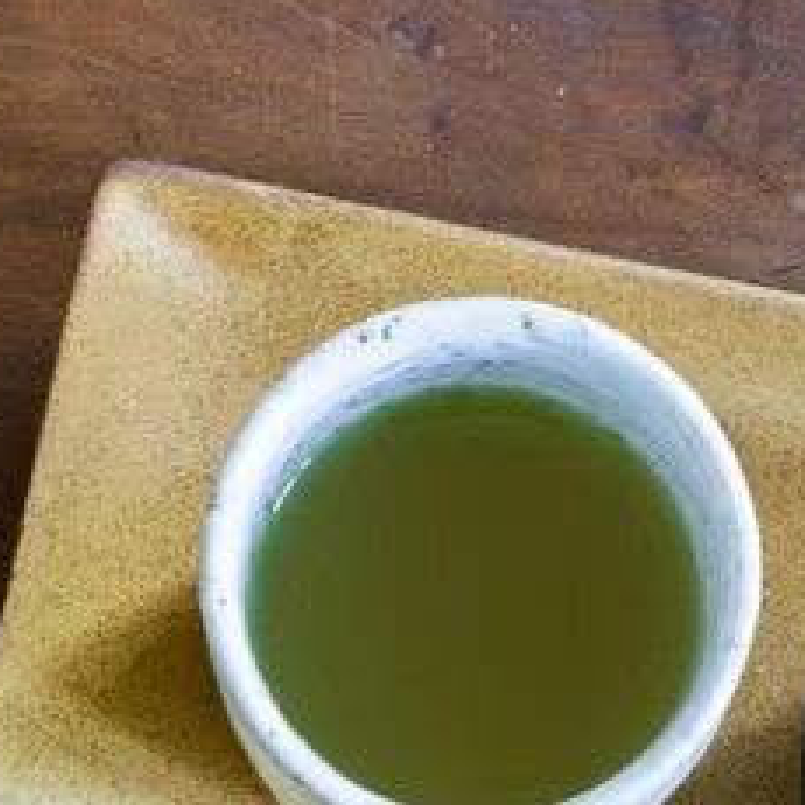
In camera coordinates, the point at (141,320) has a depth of five hundred twenty-five millimetres.
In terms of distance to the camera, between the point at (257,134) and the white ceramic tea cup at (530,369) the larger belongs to the point at (257,134).
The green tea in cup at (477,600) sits four hundred ninety-five millimetres from the camera.
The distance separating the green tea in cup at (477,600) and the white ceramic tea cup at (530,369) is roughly thirty-nine millimetres.
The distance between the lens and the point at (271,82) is five hundred sixty-seven millimetres.
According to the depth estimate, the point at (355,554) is four hundred ninety-two millimetres from the camera.
